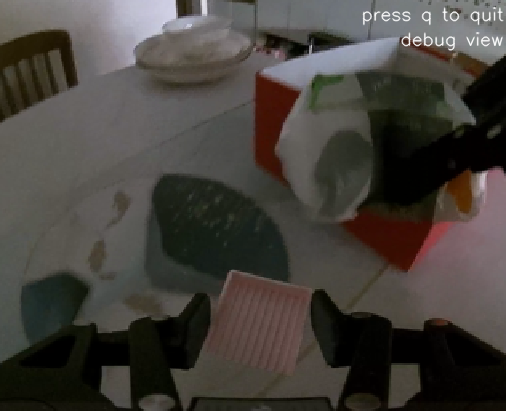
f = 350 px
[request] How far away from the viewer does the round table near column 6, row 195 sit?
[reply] about 35.5 centimeters
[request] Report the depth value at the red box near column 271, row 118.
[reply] about 33.1 centimeters
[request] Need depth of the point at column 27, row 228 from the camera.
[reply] about 31.7 centimeters
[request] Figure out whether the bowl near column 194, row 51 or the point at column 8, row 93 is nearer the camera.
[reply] the bowl near column 194, row 51
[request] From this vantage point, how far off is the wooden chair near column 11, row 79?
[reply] about 88.7 centimeters
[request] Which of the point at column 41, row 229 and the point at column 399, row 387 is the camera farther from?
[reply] the point at column 41, row 229
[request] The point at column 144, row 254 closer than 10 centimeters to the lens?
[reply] no
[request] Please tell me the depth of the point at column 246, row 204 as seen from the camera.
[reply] about 34.5 centimeters
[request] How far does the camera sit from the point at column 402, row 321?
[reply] about 25.2 centimeters
